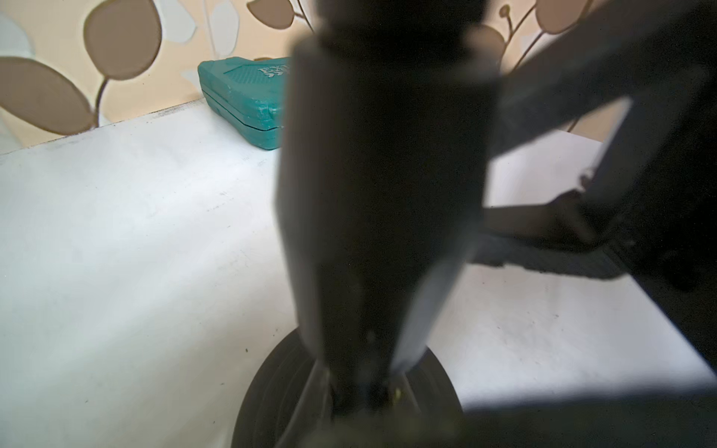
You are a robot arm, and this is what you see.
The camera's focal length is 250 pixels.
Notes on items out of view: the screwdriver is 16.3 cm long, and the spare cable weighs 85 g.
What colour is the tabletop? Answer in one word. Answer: White
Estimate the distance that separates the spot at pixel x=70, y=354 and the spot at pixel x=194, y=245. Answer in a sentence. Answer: The spot at pixel x=194, y=245 lies at a distance from the spot at pixel x=70, y=354 of about 8.8 centimeters.
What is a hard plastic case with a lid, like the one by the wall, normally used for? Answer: Storing and carrying things
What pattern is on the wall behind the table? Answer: Leaves on thin stems
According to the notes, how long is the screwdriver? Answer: The screwdriver is 16.3 cm long.
